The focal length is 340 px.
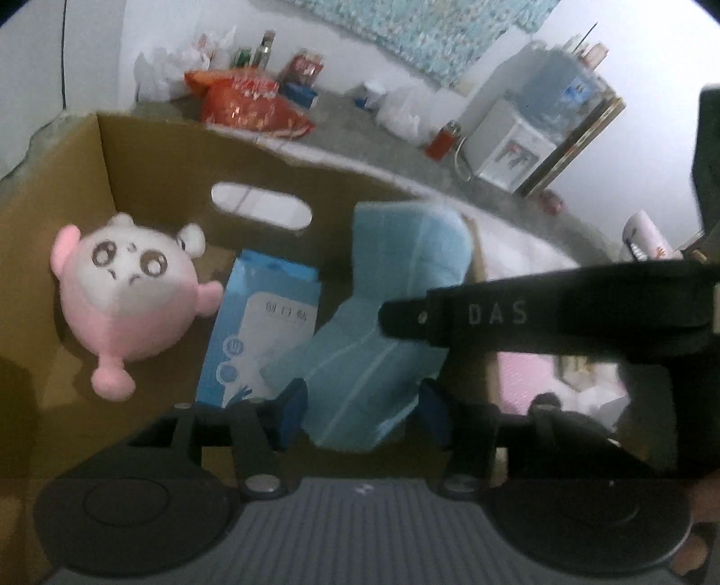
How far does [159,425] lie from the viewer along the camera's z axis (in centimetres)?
8.3

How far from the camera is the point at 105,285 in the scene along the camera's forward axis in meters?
0.13

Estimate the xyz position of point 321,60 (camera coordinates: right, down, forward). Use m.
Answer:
(-0.180, -1.099, 1.183)

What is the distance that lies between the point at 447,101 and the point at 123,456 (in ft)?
5.58

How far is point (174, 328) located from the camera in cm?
16.9

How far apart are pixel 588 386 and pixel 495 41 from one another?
148.5 centimetres

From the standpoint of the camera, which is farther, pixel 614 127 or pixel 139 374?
pixel 614 127

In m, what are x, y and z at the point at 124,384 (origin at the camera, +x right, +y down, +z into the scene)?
(-0.127, 0.040, 0.145)

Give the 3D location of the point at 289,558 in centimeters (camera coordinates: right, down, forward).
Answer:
(-1.1, 3.8, 4.1)

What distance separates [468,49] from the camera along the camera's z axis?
1092 millimetres

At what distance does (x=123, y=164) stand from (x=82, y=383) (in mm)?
157

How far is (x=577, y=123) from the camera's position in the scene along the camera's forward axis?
1174 millimetres

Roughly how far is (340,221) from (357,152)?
103.5 centimetres

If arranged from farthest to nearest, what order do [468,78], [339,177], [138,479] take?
[468,78] → [339,177] → [138,479]

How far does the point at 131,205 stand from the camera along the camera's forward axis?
214 millimetres

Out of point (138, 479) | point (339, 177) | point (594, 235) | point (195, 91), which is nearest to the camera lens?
point (138, 479)

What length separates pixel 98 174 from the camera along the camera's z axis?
17.2cm

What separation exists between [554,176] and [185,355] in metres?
1.86

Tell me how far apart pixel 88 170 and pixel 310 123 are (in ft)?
3.48

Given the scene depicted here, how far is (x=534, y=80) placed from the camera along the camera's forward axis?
1.09 metres

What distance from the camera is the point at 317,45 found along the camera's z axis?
1.12 meters

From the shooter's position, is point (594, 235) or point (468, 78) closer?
point (468, 78)

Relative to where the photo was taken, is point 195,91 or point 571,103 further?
point 571,103
